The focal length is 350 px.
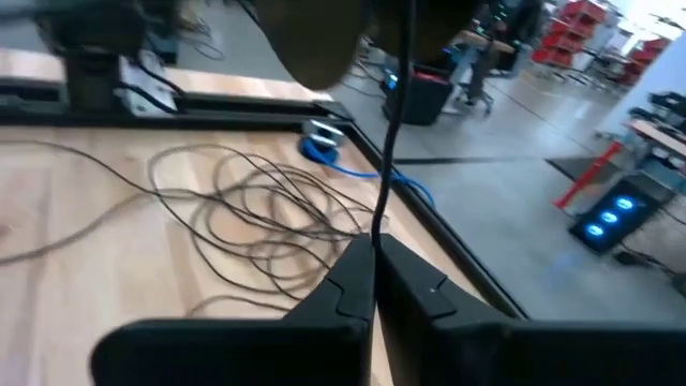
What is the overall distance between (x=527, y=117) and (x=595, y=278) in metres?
2.804

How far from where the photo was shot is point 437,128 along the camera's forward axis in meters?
3.039

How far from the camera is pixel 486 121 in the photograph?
365.0cm

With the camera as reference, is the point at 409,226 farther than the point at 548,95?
No

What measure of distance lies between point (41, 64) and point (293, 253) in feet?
1.429

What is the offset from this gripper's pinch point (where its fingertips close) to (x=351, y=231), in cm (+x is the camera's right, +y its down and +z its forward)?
(0.0, 3.0, 31.2)

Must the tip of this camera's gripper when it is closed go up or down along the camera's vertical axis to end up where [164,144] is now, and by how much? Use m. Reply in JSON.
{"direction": "up", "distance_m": 0.077}

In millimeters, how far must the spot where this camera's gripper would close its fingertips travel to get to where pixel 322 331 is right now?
76

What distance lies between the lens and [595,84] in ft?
16.554

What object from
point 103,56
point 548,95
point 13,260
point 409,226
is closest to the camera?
point 13,260

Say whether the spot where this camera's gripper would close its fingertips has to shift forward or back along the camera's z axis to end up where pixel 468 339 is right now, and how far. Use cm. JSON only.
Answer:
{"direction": "back", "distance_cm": 6.2}

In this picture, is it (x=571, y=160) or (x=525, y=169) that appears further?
(x=571, y=160)

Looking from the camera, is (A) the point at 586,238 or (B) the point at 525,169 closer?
(A) the point at 586,238

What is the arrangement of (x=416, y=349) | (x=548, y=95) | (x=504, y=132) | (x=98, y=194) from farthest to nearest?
(x=548, y=95) → (x=504, y=132) → (x=98, y=194) → (x=416, y=349)

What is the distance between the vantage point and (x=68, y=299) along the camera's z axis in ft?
0.838

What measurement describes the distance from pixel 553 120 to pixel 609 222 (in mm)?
2804

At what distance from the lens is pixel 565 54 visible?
520.9 centimetres

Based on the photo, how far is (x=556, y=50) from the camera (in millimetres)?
5255

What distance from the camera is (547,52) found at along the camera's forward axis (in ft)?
17.489

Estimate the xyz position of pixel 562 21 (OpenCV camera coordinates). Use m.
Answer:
(3.235, -2.477, 5.021)

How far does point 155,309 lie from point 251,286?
79 millimetres

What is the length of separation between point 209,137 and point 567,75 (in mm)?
6254

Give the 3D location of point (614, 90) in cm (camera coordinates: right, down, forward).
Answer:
(384.2, -141.0, 481.5)

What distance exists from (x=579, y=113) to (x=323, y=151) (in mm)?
5916

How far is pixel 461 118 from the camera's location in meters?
3.447

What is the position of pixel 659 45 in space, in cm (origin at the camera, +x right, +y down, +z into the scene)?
(402.8, -183.8, 434.5)

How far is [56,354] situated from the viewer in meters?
0.228
